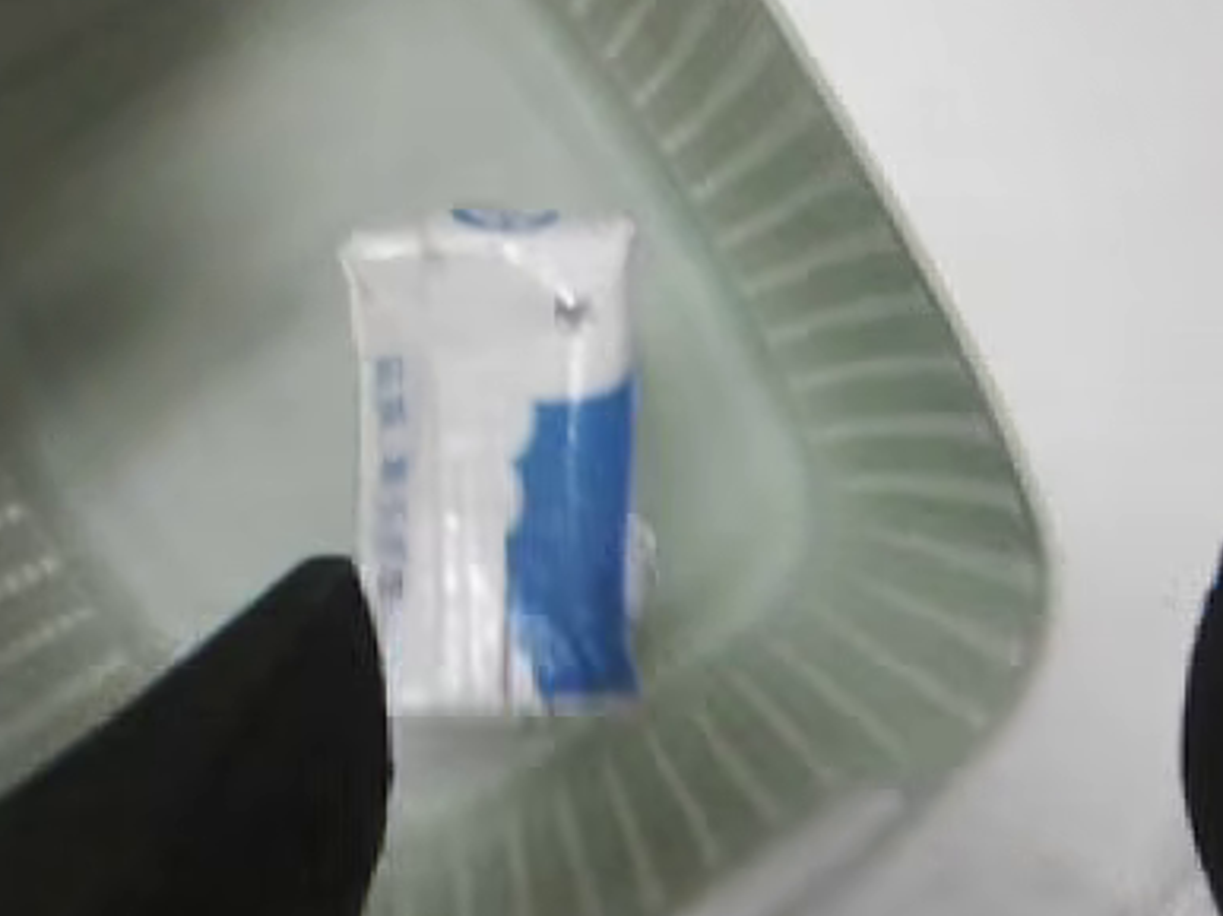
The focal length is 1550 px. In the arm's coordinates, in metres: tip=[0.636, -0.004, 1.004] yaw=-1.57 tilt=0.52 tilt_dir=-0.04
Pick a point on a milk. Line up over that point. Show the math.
Milk: at (499, 458)
Going straight down, the gripper lands at: (757, 561)
Offset right in the image ~ -0.039 m
Offset up in the image ~ 0.020 m
Image right, in the arm's axes = (cos(yaw), sin(yaw)) = (cos(-1.57), sin(-1.57)) = (0.001, -1.000)
Image up, in the arm's axes = (-sin(yaw), cos(yaw)) = (1.000, 0.001)
Move = offset right * image right + offset up * image up = -0.039 * (0.001, -1.000) + 0.020 * (1.000, 0.001) = (0.020, 0.039) m
New position = tip + move = (0.636, -0.004) + (0.020, 0.039) = (0.656, 0.035) m
Distance to move = sqrt(0.020**2 + 0.039**2) = 0.044 m
Lined up before moving (within 0.02 m)? 0.044 >= 0.02, so no
